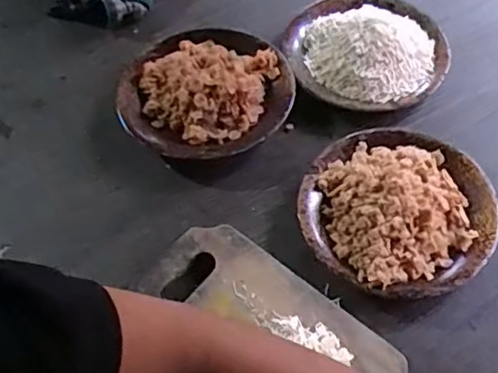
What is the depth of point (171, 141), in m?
0.633
